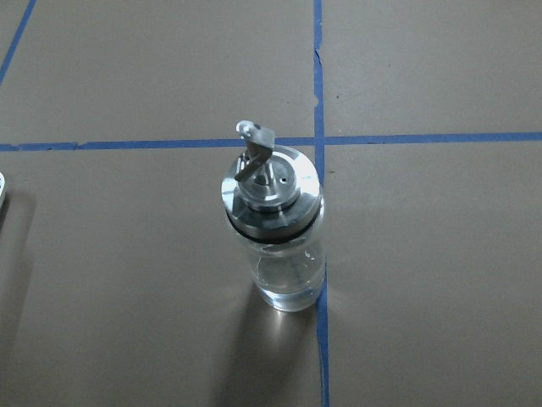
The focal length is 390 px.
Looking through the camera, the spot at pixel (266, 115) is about 42.9 centimetres away.
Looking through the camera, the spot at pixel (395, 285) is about 33.7 centimetres away.
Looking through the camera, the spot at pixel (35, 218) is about 39.5 centimetres away.
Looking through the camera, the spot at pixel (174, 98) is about 45.1 centimetres away.
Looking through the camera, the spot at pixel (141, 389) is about 31.6 centimetres away.
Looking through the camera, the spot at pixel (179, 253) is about 36.6 centimetres away.
